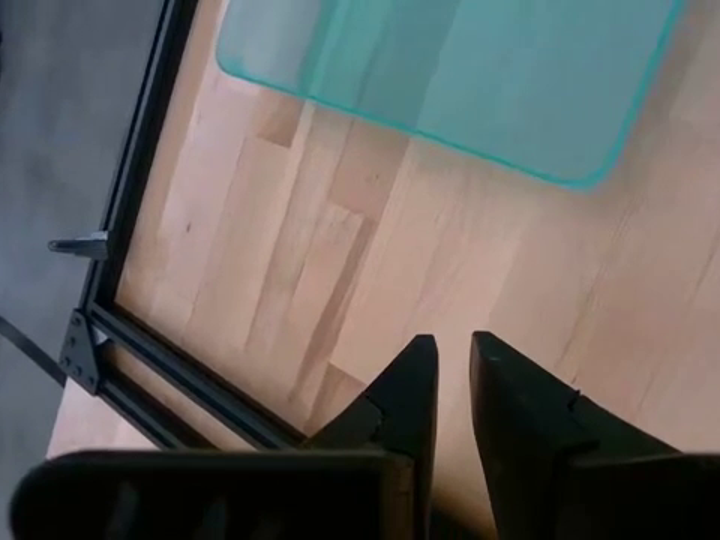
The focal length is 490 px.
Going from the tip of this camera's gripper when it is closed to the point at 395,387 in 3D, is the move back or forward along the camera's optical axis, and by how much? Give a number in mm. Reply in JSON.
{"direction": "back", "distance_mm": 31}

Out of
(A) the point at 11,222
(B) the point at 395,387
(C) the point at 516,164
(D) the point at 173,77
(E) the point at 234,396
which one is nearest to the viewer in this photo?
(B) the point at 395,387

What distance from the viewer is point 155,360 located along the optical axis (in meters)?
0.420

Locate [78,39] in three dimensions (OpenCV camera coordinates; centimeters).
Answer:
(-126.9, -104.3, 229.2)

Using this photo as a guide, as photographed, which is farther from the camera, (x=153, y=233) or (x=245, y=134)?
(x=153, y=233)

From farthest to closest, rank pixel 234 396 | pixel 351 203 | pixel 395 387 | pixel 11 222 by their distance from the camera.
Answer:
pixel 11 222, pixel 234 396, pixel 351 203, pixel 395 387

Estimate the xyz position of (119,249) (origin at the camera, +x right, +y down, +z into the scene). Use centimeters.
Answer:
(-22.2, -1.9, 46.7)

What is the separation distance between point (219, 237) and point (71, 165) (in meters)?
2.276

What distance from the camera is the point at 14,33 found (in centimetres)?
258.5

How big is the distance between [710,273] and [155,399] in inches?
16.91

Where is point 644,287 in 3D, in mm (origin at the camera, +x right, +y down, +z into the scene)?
(153, 9, 249)

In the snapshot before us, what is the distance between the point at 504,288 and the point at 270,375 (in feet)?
0.642

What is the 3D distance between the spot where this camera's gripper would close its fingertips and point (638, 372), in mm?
196

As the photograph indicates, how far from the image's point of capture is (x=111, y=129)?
2.145 meters

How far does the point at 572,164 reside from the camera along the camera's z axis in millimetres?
269

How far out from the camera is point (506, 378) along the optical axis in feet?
0.256

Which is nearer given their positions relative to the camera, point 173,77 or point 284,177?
point 284,177

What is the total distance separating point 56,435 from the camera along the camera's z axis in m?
0.534

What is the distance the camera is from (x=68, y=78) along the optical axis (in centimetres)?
232.9

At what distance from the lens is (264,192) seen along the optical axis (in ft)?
1.270

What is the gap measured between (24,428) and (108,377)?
8.255ft

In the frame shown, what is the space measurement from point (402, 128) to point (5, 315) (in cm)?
289.9

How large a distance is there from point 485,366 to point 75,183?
257.7 cm

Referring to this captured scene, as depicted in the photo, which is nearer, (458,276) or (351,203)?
(458,276)

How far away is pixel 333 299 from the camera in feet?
1.156

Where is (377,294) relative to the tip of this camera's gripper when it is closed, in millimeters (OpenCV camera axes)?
(-6, -3, 226)

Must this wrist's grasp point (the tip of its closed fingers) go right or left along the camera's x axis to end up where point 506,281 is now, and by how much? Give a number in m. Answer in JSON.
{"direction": "right", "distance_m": 0.070}
